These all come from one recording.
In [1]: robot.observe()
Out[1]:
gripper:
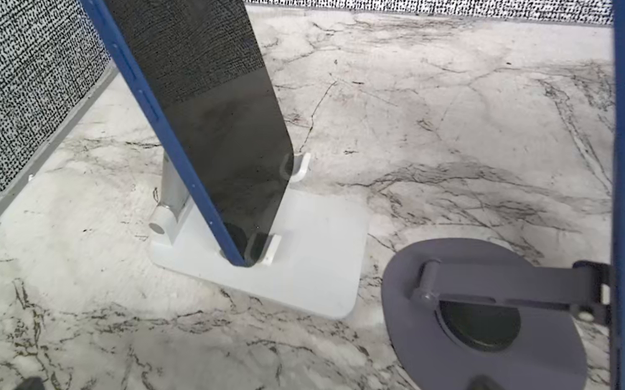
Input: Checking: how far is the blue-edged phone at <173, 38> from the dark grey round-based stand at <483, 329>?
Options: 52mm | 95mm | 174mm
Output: 174mm
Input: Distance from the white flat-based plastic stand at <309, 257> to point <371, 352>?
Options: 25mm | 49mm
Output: 49mm
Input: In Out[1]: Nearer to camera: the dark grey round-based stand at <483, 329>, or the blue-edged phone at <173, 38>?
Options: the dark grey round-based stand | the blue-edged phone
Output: the blue-edged phone
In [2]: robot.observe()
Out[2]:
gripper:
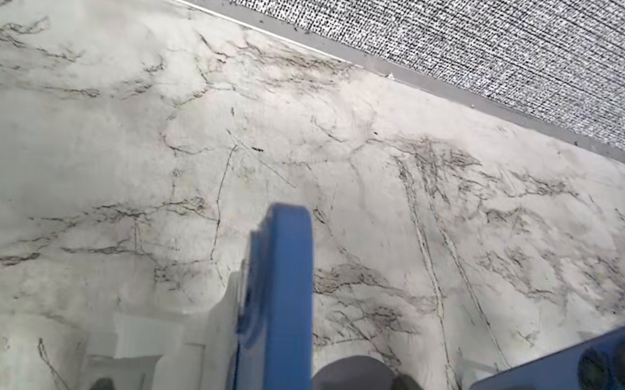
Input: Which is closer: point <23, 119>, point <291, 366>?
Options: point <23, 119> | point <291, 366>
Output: point <291, 366>
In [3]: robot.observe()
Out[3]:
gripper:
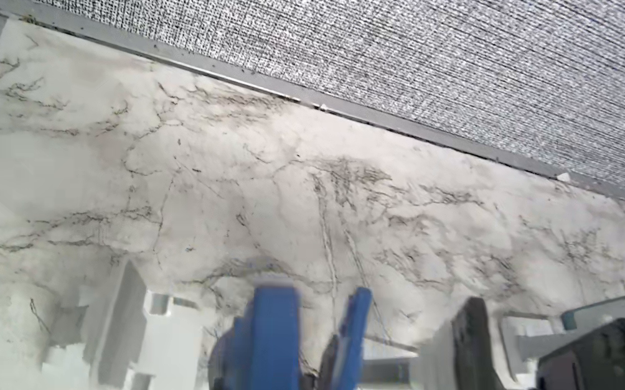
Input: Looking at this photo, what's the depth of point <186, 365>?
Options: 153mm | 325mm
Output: 325mm
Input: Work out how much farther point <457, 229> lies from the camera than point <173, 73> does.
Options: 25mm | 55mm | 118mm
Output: 118mm
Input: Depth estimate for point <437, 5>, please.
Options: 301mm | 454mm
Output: 454mm
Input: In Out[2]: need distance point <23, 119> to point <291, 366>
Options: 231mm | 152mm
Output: 231mm
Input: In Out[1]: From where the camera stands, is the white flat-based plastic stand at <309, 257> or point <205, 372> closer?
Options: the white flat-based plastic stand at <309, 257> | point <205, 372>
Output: point <205, 372>
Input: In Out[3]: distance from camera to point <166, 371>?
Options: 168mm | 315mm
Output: 315mm
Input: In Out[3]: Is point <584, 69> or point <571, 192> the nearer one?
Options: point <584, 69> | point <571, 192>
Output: point <584, 69>
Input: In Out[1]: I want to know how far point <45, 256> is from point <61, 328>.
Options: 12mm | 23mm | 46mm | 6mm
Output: 46mm
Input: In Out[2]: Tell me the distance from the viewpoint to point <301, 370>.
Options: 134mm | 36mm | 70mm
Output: 70mm
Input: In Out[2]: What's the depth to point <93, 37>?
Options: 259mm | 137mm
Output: 259mm
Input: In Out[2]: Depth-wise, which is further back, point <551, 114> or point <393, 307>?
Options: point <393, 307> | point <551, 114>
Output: point <551, 114>
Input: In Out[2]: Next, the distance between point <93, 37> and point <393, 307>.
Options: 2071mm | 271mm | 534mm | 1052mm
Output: 271mm
